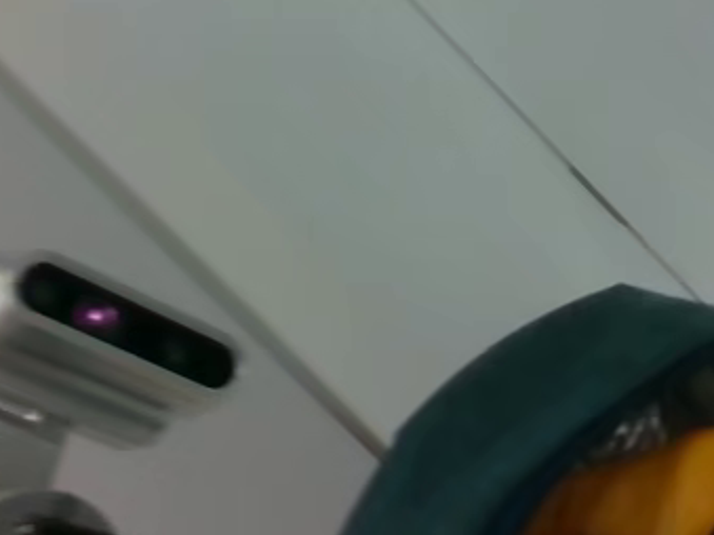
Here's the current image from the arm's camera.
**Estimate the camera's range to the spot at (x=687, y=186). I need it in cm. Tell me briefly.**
The depth at the spot at (x=687, y=186) is 59.3 centimeters.

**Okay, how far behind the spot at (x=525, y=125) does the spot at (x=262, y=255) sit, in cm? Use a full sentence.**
The spot at (x=262, y=255) is more remote from the camera than the spot at (x=525, y=125) by 45.0 centimeters.

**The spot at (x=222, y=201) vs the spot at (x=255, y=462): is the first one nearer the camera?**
Yes.

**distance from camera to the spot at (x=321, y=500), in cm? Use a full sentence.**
Looking through the camera, the spot at (x=321, y=500) is about 131.5 centimeters away.

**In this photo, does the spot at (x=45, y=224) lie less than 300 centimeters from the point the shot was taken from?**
Yes.

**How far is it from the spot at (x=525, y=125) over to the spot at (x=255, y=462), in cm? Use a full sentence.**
From the spot at (x=525, y=125) to the spot at (x=255, y=462) it is 74.7 centimeters.

